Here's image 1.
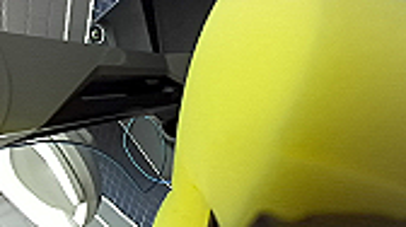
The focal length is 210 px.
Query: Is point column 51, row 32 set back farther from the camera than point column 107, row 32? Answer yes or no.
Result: yes
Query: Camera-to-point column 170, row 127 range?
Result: around 0.508 m
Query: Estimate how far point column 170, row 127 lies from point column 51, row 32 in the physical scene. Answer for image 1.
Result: around 0.974 m
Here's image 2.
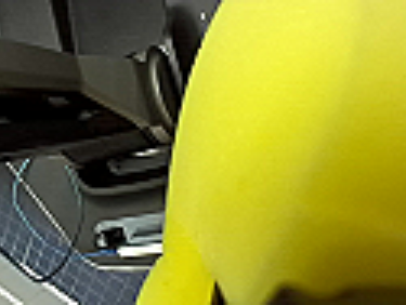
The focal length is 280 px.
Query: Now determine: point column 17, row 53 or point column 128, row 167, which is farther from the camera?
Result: point column 128, row 167
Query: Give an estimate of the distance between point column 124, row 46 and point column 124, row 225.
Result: around 0.281 m
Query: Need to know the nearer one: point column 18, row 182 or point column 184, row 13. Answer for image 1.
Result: point column 184, row 13
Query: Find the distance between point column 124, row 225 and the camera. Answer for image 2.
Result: around 0.441 m
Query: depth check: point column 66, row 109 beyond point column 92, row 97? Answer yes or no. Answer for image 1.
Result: no
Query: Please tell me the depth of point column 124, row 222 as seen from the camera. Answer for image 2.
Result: around 0.441 m
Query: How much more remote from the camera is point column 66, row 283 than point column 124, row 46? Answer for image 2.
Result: around 0.505 m
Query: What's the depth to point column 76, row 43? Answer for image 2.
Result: around 0.469 m
